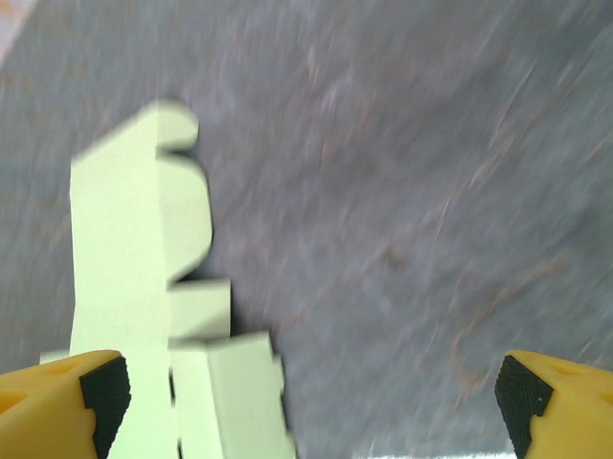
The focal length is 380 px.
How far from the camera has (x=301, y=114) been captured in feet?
0.746

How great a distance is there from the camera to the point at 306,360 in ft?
0.722

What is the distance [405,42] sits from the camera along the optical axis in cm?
19.1

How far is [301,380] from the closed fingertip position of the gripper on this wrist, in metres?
0.140

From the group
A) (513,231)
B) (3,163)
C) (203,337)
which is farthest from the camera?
(3,163)

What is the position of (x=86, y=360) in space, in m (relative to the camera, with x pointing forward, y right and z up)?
(0.082, -0.049, -0.030)

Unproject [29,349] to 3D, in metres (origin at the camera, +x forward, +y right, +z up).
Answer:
(0.453, -0.344, -0.151)

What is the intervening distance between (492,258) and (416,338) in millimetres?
53

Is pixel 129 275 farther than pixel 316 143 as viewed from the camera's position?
Yes

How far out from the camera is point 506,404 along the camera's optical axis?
0.293 feet

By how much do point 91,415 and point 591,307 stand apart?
0.169 m

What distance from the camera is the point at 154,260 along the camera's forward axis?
0.274 meters

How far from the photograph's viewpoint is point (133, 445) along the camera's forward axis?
27.7cm

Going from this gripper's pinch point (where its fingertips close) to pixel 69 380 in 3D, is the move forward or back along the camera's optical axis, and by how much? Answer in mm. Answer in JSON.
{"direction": "back", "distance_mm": 21}

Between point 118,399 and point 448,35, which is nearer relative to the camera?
point 118,399

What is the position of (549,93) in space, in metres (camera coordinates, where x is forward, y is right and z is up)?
(0.154, 0.099, 0.056)

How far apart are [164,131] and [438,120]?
20.1 centimetres

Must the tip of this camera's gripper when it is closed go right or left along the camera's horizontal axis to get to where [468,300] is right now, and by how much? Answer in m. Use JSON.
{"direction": "right", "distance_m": 0.072}

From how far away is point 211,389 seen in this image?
0.216 metres

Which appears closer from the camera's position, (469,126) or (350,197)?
(469,126)

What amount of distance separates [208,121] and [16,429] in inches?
9.59

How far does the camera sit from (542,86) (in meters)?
0.156

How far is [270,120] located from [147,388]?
0.210m

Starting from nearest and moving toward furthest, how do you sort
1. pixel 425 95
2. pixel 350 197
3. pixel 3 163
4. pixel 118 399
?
pixel 118 399, pixel 425 95, pixel 350 197, pixel 3 163

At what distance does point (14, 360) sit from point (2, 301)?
3.48 inches

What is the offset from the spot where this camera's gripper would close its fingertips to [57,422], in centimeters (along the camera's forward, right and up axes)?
(-2.4, -4.8, -0.1)

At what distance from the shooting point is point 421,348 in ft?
0.595
